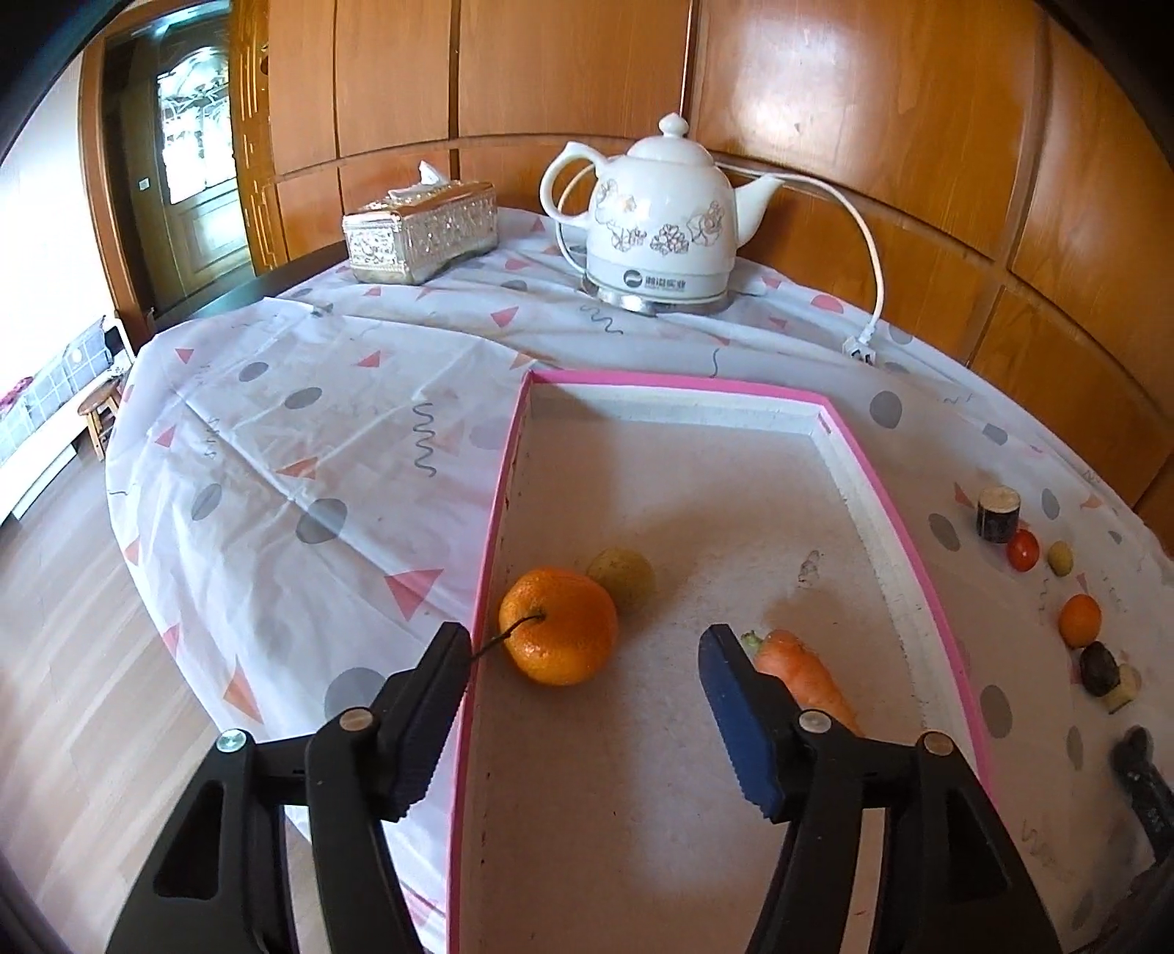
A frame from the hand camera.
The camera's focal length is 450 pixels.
Q1. Suppose the orange at (564, 647) is dragged straight away from the carrot. Which way does it move in the camera's view, right or left?
A1. left

Q2. If this image loads line by line from the bottom up, which of the white kettle or the carrot appears on screen first?
A2. the carrot

Q3. Suppose a tracker confused the two and placed the carrot at the orange at (564, 647)'s location. In the image, is its error toward the right or left?
A3. left

